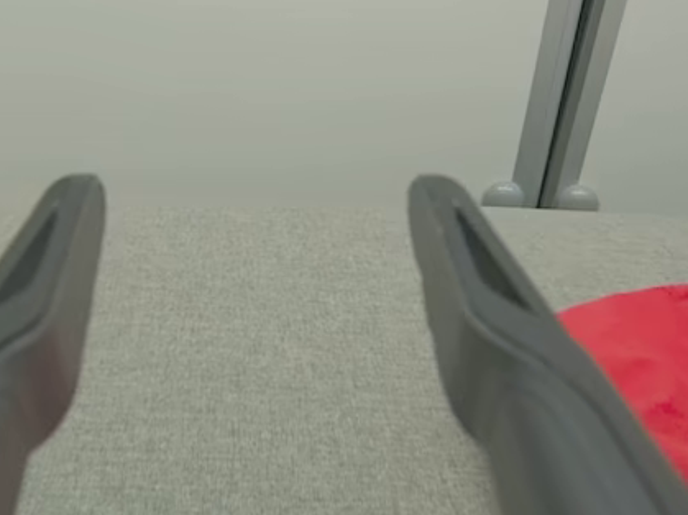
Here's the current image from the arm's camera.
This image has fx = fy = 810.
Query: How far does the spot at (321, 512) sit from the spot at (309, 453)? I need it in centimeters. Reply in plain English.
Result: In the real scene, the spot at (309, 453) and the spot at (321, 512) are separated by 2.4 cm, point to point.
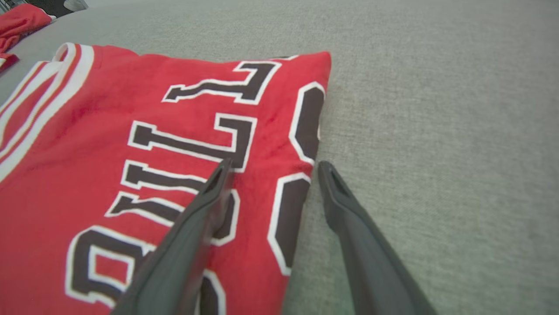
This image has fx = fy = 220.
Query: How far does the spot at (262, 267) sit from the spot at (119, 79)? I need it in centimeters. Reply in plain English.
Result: In the real scene, the spot at (119, 79) and the spot at (262, 267) are separated by 13.3 cm, point to point.
